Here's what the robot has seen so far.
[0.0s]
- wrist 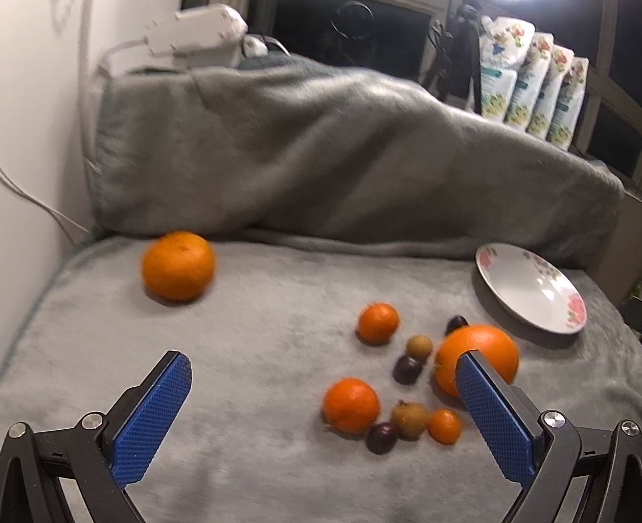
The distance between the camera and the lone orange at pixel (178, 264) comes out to 10.1 inches.
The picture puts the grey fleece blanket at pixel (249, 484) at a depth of 6.2 inches.
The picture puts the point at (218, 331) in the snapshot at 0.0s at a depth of 10.2 inches.
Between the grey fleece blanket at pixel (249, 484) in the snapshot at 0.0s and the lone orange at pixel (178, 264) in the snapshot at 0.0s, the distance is 7.4 inches.
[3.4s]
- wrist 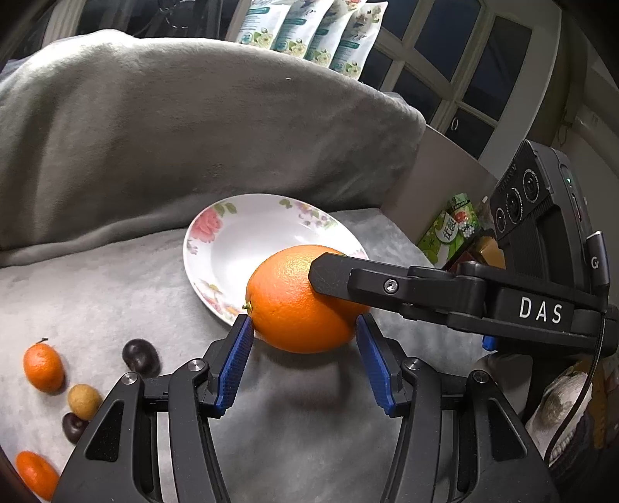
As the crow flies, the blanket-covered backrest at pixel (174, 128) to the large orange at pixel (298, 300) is 6.9 inches.
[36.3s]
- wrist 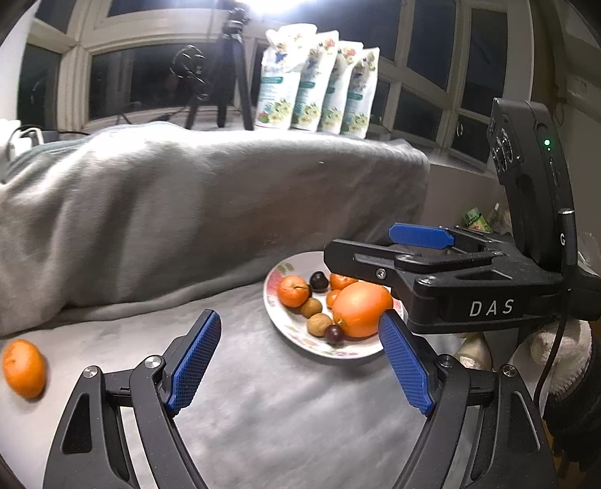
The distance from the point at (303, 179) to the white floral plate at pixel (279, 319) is 6.6 inches.
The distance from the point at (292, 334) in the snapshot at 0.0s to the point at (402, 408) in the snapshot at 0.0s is 4.5 inches.
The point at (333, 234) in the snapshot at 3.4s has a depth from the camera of 10.5 inches.
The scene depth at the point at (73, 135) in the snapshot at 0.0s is 10.6 inches.
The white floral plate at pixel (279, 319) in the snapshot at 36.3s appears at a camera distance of 10.0 inches.
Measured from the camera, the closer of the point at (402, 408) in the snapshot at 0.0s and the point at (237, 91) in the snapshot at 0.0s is the point at (402, 408) in the snapshot at 0.0s.
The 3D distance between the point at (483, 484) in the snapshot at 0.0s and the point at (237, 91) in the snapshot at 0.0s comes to 15.7 inches.
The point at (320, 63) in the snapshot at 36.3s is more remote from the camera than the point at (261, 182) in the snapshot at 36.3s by 4.6 inches.
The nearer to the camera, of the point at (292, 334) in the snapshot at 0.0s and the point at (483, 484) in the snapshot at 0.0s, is the point at (483, 484) in the snapshot at 0.0s.
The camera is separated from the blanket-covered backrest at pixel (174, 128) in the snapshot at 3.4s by 6.3 inches.
